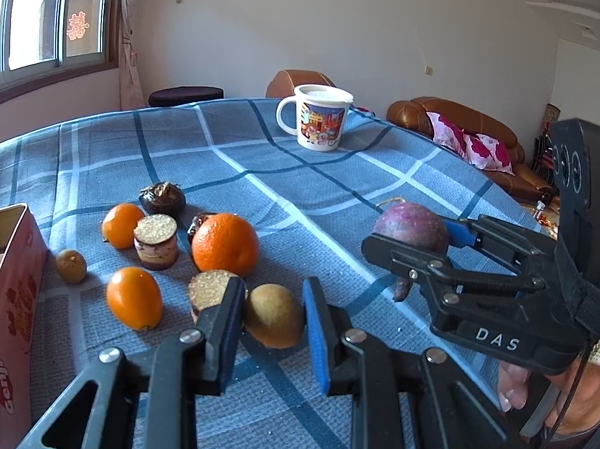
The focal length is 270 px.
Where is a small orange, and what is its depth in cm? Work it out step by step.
Position in the image: (225, 242)
Opposite edges: (193, 238), (258, 248)
Size in pixels = √((258 − 193)² + (248 − 238)²) = 66 px
Real size ≈ 4.4 cm
Distance from the camera = focal length × real size ÷ size in pixels = 270 × 4.4 ÷ 66 = 18.0 cm
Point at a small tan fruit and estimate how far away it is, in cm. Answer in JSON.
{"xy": [274, 319], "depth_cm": 10.1}
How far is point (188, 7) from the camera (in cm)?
177.8
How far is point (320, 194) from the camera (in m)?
0.311
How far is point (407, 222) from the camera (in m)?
0.141
